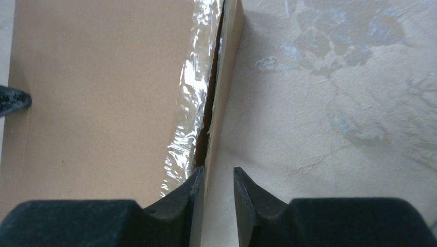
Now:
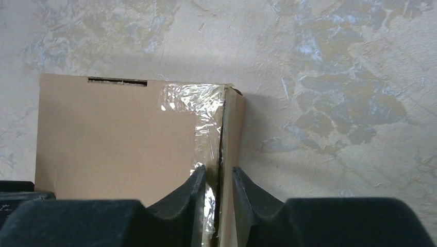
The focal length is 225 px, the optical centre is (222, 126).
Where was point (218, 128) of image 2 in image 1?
[217, 16]
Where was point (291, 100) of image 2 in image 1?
[291, 18]
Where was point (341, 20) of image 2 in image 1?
out of view
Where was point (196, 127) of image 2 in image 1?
[193, 14]
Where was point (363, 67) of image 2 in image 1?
out of view
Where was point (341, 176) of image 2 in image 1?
[333, 98]
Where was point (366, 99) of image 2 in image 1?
[367, 20]
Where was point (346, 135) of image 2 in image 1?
[342, 56]
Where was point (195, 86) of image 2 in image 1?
out of view
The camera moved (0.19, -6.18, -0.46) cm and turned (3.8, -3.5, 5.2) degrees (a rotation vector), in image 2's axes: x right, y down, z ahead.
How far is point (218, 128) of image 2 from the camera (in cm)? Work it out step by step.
Same point in image 1: (217, 16)
Lens distortion: small
Without the rotation = (217, 16) rotated by (-3.8, 3.5, -5.2) degrees = (222, 34)
Parallax in y = 34 - 128 = -94 px
Pixels from centre = 34 - 126 = -92 px
Depth = (focal length * move down - pixels from centre * move ahead) / parallax = (225 * (-6.18) - (-92) * (-0.46)) / (-94) = (-1390.5 - 42.32) / (-94) = -1432.82 / (-94) = 15.2 cm
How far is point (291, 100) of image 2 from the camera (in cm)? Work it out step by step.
Same point in image 1: (291, 18)
Lens distortion: small
Without the rotation = (291, 18) rotated by (-3.8, 3.5, -5.2) degrees = (295, 28)
Parallax in y = 28 - 100 = -72 px
Pixels from centre = 28 - 126 = -98 px
Depth = (focal length * move down - pixels from centre * move ahead) / parallax = (225 * (-6.18) - (-98) * (-0.46)) / (-72) = (-1390.5 - 45.08) / (-72) = -1435.58 / (-72) = 19.9 cm
